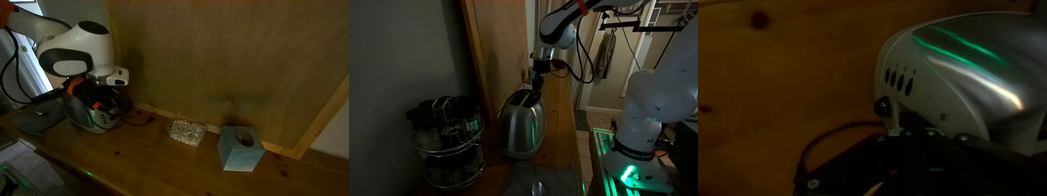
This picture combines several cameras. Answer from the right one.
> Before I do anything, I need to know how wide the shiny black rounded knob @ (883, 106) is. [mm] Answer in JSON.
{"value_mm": 20}
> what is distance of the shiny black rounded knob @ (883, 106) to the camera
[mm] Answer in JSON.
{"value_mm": 215}
